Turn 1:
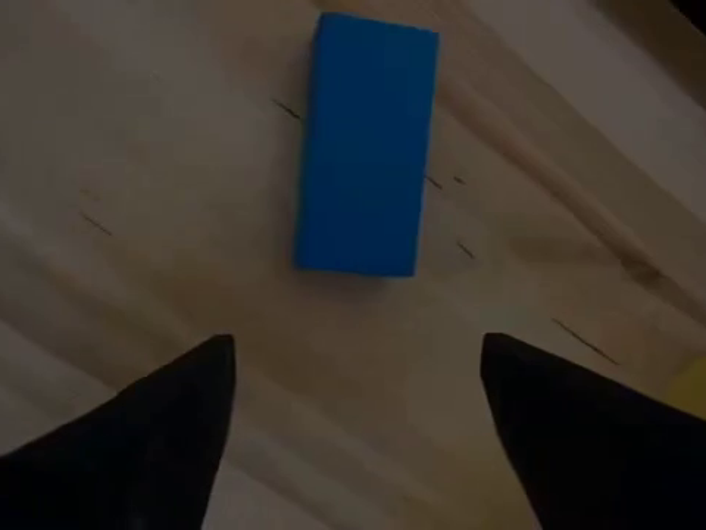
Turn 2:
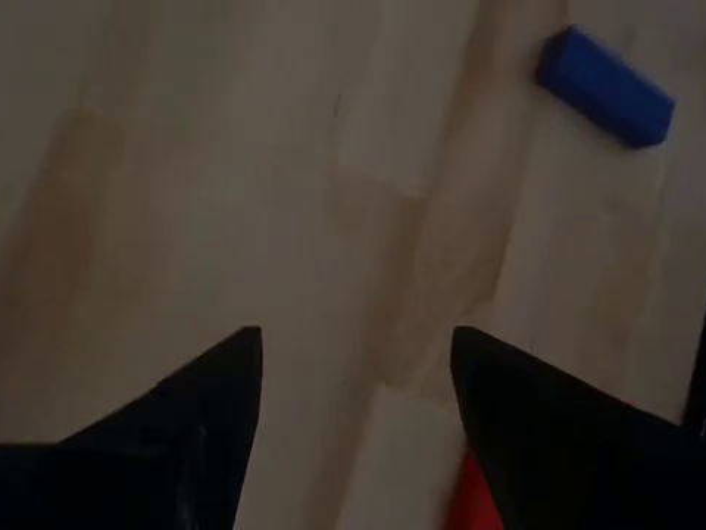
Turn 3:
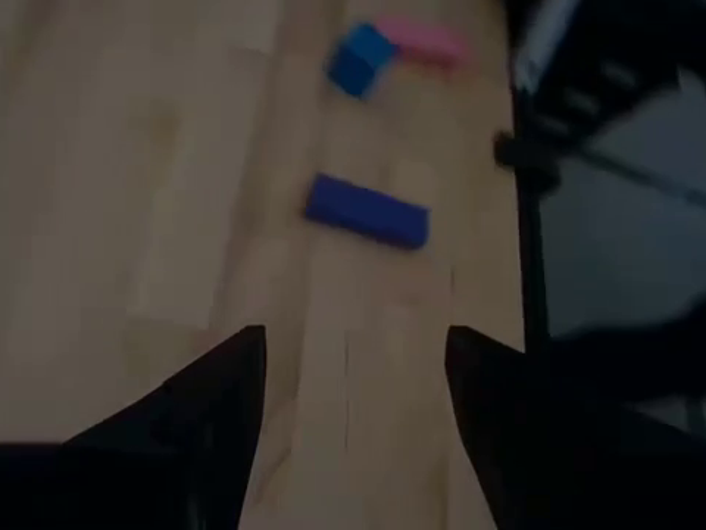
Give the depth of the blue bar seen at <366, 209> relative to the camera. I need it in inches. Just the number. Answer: 11.3
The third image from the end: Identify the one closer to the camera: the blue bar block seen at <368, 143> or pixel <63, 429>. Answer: pixel <63, 429>
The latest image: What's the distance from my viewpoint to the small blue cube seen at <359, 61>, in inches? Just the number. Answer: 12.2
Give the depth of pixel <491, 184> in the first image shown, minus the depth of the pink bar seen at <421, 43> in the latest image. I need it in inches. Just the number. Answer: -8.9
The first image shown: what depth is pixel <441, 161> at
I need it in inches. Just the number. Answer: 5.1
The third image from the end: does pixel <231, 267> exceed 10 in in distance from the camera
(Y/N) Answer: N
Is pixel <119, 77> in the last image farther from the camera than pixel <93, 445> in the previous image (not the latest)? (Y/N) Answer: Y
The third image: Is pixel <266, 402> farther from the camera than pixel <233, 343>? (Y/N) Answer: Y
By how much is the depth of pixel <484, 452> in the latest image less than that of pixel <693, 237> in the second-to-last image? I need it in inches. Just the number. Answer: 7.6
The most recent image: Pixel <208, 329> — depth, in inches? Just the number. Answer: 9.5
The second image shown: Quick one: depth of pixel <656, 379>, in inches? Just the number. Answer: 10.5
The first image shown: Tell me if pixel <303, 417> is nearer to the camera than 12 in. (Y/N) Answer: Y
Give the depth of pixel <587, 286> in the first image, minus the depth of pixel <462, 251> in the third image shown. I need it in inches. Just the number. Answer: -7.2
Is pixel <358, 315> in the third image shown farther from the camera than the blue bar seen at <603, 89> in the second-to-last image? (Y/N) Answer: Y
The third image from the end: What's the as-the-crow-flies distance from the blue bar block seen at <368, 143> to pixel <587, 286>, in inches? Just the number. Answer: 3.2
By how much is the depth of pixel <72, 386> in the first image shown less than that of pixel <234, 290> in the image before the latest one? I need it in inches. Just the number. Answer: 2.3
